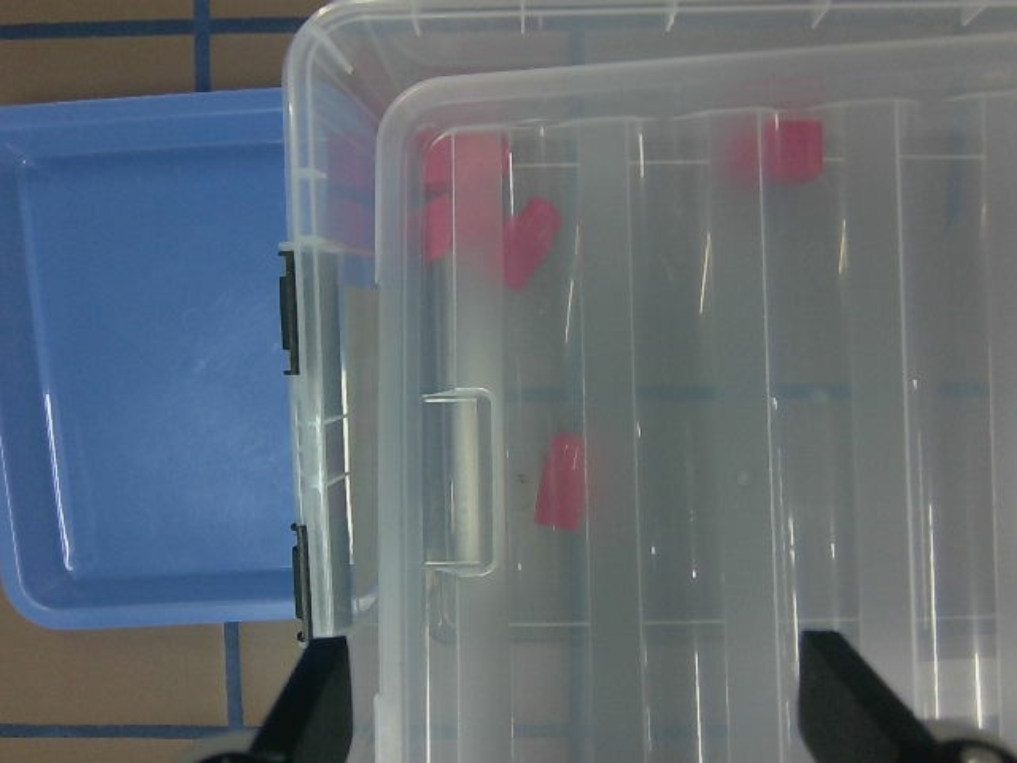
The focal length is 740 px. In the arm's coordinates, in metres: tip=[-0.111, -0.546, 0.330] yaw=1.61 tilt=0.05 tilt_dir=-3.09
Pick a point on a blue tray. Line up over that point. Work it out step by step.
Blue tray: pixel (143, 350)
Where the gripper would land: (536, 442)
Offset right in the picture ≈ -0.257 m
Offset up in the picture ≈ 0.065 m
Picture right, in the arm's axes = (cos(yaw), sin(yaw)) = (cos(1.61), sin(1.61)) = (-0.039, 0.999)
Picture up, in the arm's axes = (-sin(yaw), cos(yaw)) = (-0.999, -0.039)
Move = offset right × picture right + offset up × picture up = -0.257 × (-0.039, 0.999) + 0.065 × (-0.999, -0.039) = (-0.055, -0.259) m
Target = tip + move = (-0.111, -0.546) + (-0.055, -0.259) = (-0.166, -0.805) m
Distance to move = √((-0.055)² + (-0.259)²) = 0.265 m
Already lined up (within 0.02 m)? 0.265 ≥ 0.02, so no
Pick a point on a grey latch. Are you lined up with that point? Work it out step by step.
Grey latch: pixel (288, 320)
Where the gripper would land: (536, 442)
Offset right in the picture ≈ -0.109 m
Offset up in the picture ≈ 0.078 m
Picture right, in the arm's axes = (cos(yaw), sin(yaw)) = (cos(1.61), sin(1.61)) = (-0.039, 0.999)
Picture up, in the arm's axes = (-sin(yaw), cos(yaw)) = (-0.999, -0.039)
Move = offset right × picture right + offset up × picture up = -0.109 × (-0.039, 0.999) + 0.078 × (-0.999, -0.039) = (-0.074, -0.112) m
Target = tip + move = (-0.111, -0.546) + (-0.074, -0.112) = (-0.185, -0.658) m
Distance to move = √((-0.074)² + (-0.112)²) = 0.134 m
Lined up (within 0.02 m)? 0.134 ≥ 0.02, so no
